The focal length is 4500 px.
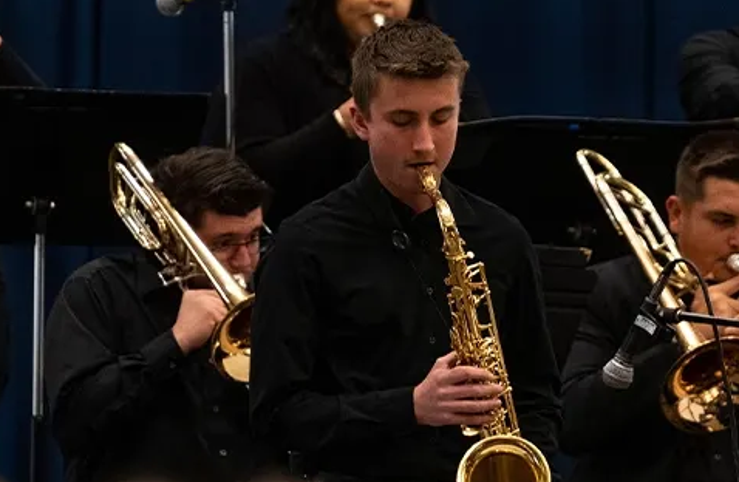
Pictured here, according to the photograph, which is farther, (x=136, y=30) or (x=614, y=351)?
(x=136, y=30)

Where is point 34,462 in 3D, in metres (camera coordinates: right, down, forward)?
(-0.92, 0.61, 12.40)

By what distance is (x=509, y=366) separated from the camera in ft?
30.4

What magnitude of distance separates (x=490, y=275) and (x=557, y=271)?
2.32 meters

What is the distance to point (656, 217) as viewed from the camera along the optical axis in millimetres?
11922

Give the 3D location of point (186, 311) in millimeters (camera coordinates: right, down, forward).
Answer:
(-438, 168, 10773)

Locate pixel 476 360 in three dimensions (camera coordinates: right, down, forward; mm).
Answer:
(211, 235, 8852)

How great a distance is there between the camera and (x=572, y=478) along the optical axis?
1210 centimetres

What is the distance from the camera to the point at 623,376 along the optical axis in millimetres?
9395

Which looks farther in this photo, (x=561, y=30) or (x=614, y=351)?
(x=561, y=30)

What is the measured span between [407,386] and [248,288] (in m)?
2.11

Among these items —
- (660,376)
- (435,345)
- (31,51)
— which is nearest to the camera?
(435,345)

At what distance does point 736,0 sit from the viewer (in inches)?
622

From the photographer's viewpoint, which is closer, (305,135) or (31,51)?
(305,135)

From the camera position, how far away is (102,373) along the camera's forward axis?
35.8ft

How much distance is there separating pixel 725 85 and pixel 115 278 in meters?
2.22

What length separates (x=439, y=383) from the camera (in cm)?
849

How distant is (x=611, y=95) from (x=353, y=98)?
6514mm

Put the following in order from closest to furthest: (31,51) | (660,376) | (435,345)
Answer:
1. (435,345)
2. (660,376)
3. (31,51)

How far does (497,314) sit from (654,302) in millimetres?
403

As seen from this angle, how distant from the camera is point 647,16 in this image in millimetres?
15828

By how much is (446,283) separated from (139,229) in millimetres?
2367

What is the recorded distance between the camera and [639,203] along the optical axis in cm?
1195
